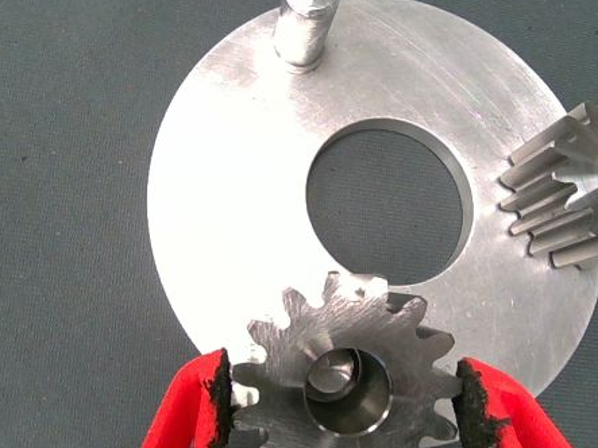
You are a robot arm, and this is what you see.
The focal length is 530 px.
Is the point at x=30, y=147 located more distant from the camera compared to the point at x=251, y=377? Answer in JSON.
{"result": true}
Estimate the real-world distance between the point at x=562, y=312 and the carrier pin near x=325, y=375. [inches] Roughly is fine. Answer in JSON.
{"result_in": 4}
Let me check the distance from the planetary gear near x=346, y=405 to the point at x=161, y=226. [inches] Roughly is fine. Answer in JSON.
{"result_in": 3}
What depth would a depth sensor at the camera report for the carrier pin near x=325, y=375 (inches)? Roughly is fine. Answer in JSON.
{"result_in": 4}
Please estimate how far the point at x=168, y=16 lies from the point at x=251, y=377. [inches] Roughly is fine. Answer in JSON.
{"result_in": 5}
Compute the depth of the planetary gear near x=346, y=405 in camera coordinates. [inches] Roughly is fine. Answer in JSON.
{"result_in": 4}
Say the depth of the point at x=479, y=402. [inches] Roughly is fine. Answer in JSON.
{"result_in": 3}
